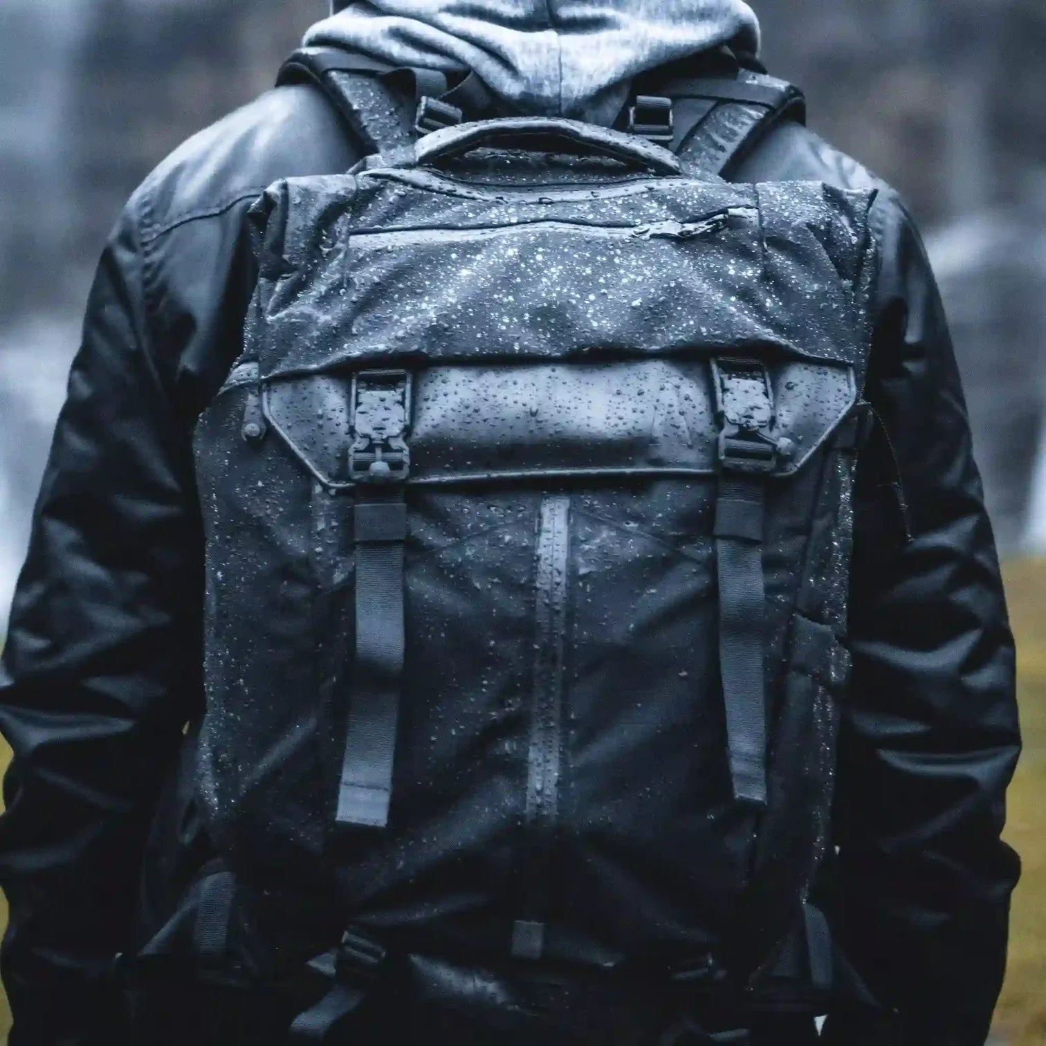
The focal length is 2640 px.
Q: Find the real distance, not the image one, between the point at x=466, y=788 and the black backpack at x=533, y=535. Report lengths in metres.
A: approx. 0.136 metres
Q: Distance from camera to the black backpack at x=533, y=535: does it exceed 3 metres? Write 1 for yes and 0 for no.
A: 0
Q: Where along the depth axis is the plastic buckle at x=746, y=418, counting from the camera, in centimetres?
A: approx. 137.6 centimetres
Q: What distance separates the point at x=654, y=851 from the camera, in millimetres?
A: approx. 1364 millimetres
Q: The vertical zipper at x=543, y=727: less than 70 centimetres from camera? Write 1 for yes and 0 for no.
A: 0
